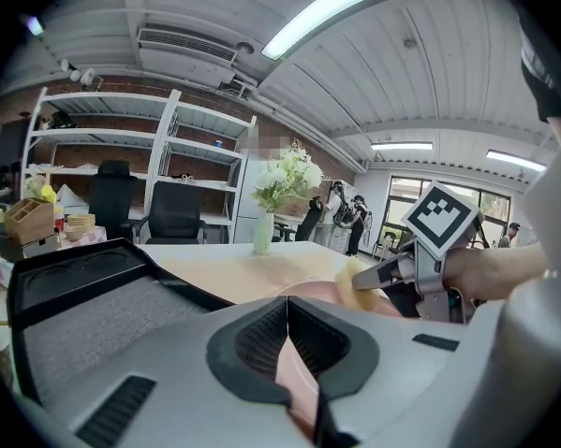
Operator: Calculate the distance from the sponge at (346, 286) to the surface at (375, 235). Answer in meters.
Robot: 4.27 meters
Operator: I'm trying to figure out if the sponge at (346, 286) or the surface at (339, 139) is closer to the camera. Which?
Robot: the sponge at (346, 286)
Operator: Depth estimate for the surface at (375, 235), please. Answer in meters.
Robot: 3.60 meters
Operator: What distance separates the surface at (255, 267) from the camera, in meters?
Robot: 0.32 meters
Operator: What's the length of the vector from the surface at (288, 122) to the surface at (255, 267), in meters?
Robot: 2.82 meters
Operator: Okay, the surface at (288, 122) versus the surface at (392, 174): which one's closer to the camera?
Robot: the surface at (288, 122)
Operator: How far is it from the surface at (259, 137) over to the surface at (189, 205), in meters?
Robot: 1.80 meters
Operator: In the actual world, the surface at (392, 174) is how far from the surface at (339, 139), in meters?
Robot: 1.96 meters
